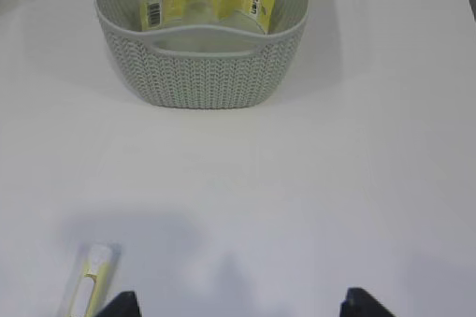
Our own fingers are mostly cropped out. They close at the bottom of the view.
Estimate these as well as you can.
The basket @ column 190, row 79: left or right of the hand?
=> Left.
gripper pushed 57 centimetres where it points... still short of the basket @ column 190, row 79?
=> No.
